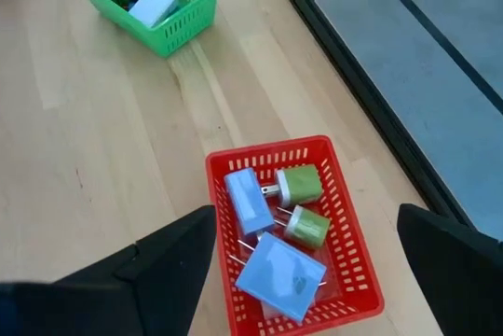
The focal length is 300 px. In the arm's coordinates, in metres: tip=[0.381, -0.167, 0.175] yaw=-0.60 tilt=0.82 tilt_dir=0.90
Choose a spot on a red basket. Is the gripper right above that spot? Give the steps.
Red basket: pixel (349, 299)
Going straight down, the gripper lands at: (283, 270)
Gap right in the picture ≈ 0.060 m
Gap up in the picture ≈ -0.018 m
Picture right, in the arm's axes = (cos(yaw), sin(yaw)) = (cos(-0.60), sin(-0.60)) = (0.825, -0.565)
Picture up, in the arm's axes = (-sin(yaw), cos(yaw)) = (0.565, 0.825)
Move = gap right × picture right + gap up × picture up = 0.060 × (0.825, -0.565) + (-0.018) × (0.565, 0.825) = (0.039, -0.049) m
Target = tip + move = (0.381, -0.167) + (0.039, -0.049) = (0.420, -0.216) m
Length of the move = √(0.039² + (-0.049)²) = 0.063 m
Lined up (within 0.02 m)? 0.063 ≥ 0.02, so no
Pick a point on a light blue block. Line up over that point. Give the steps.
Light blue block: pixel (280, 276)
Going straight down, the gripper lands at: (283, 270)
Gap right in the picture ≈ -0.002 m
Gap up in the picture ≈ -0.005 m
Picture right, in the arm's axes = (cos(yaw), sin(yaw)) = (cos(-0.60), sin(-0.60)) = (0.825, -0.565)
Picture up, in the arm's axes = (-sin(yaw), cos(yaw)) = (0.565, 0.825)
Move = gap right × picture right + gap up × picture up = -0.002 × (0.825, -0.565) + (-0.005) × (0.565, 0.825) = (-0.004, -0.003) m
Target = tip + move = (0.381, -0.167) + (-0.004, -0.003) = (0.377, -0.170) m
Length of the move = √((-0.004)² + (-0.003)²) = 0.005 m
Already lined up (within 0.02 m)? 0.005 < 0.02, so yes
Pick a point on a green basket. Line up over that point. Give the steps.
Green basket: pixel (170, 34)
Going straight down, the gripper lands at: (283, 270)
Gap right in the picture ≈ -0.129 m
Gap up in the picture ≈ 0.257 m
Picture right, in the arm's axes = (cos(yaw), sin(yaw)) = (cos(-0.60), sin(-0.60)) = (0.825, -0.565)
Picture up, in the arm's axes = (-sin(yaw), cos(yaw)) = (0.565, 0.825)
Move = gap right × picture right + gap up × picture up = -0.129 × (0.825, -0.565) + 0.257 × (0.565, 0.825) = (0.039, 0.285) m
Target = tip + move = (0.381, -0.167) + (0.039, 0.285) = (0.420, 0.118) m
Length of the move = √(0.039² + 0.285²) = 0.288 m
Already lined up (within 0.02 m)? 0.288 ≥ 0.02, so no
